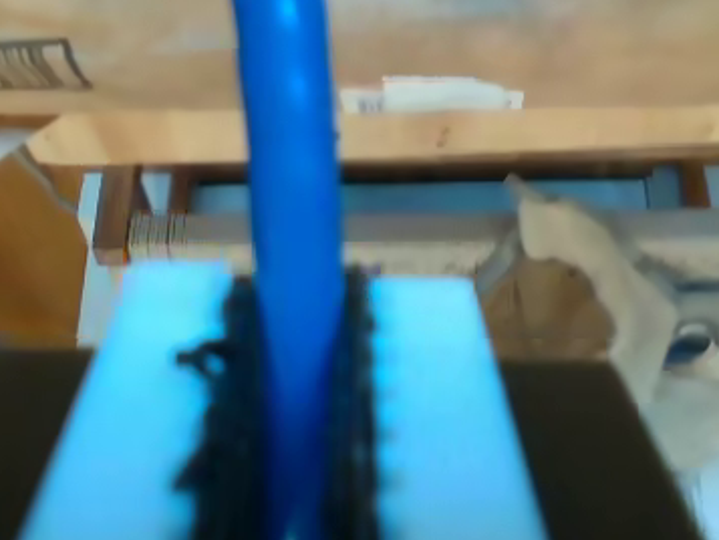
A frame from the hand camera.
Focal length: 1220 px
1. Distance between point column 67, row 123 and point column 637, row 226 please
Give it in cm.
~96 centimeters
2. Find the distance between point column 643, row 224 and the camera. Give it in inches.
I'd estimate 59 inches.
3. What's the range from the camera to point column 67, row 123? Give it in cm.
It's 68 centimeters away.
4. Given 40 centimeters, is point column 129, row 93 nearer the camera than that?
no
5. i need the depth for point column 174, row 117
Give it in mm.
Close to 671 millimeters.
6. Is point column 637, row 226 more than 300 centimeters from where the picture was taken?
no
